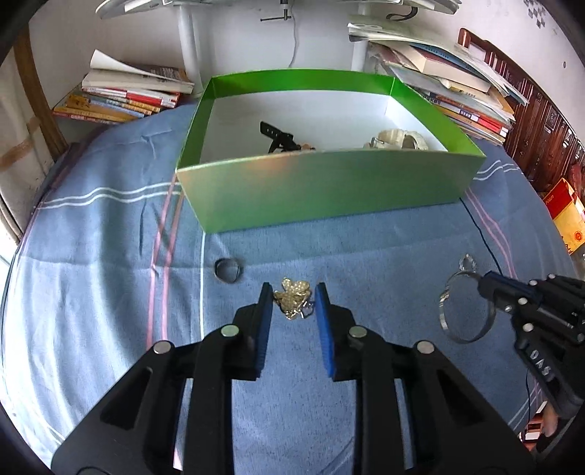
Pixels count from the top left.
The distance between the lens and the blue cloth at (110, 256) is 16.0 cm.
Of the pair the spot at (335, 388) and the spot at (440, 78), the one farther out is the spot at (440, 78).
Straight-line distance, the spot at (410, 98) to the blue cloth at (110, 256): 40.8 cm.
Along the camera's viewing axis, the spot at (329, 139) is 26.0 cm out.
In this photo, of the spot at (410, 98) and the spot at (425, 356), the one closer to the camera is the spot at (425, 356).
